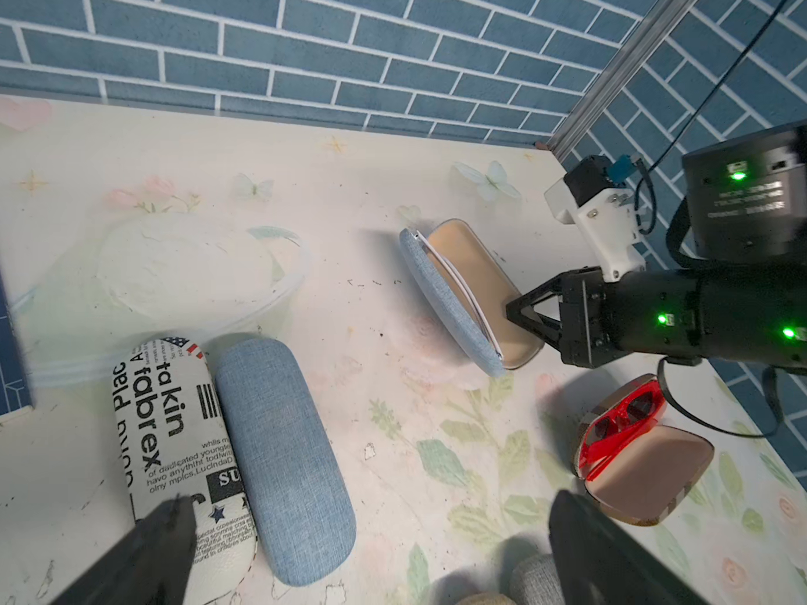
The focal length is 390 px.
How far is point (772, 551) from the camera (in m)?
0.414
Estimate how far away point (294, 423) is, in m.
0.273
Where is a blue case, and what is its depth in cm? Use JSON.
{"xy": [296, 492], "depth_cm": 24.9}
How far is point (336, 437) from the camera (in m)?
0.317
